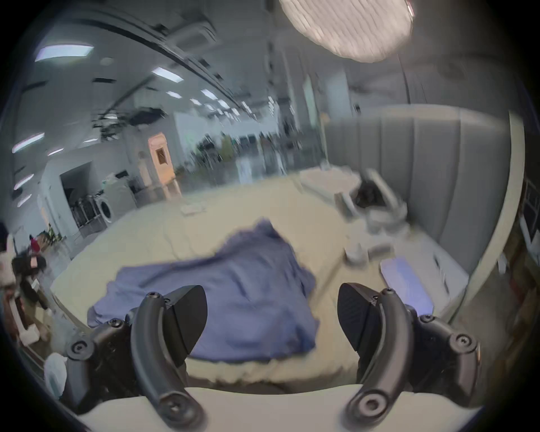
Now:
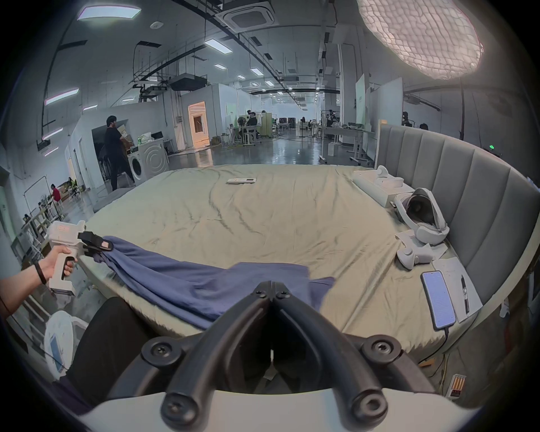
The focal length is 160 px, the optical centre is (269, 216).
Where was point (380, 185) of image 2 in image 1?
[325, 181]
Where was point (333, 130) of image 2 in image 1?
[291, 138]
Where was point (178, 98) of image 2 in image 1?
[137, 133]
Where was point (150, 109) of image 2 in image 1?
[113, 148]
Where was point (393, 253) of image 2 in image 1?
[339, 254]
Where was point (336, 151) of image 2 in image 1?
[296, 157]
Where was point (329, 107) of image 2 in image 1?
[284, 116]
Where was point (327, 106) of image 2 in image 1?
[282, 115]
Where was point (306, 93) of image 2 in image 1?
[260, 107]
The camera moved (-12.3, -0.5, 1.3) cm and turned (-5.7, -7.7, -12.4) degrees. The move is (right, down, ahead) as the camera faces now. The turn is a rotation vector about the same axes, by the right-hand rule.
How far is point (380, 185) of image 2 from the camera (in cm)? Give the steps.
Match in image 1: (325, 181)
Lens distortion: too large to triangulate
Estimated depth ~ 58.5 cm
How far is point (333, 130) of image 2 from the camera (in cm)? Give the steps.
Match in image 1: (291, 138)
Lens distortion: too large to triangulate
Estimated depth ~ 273.5 cm
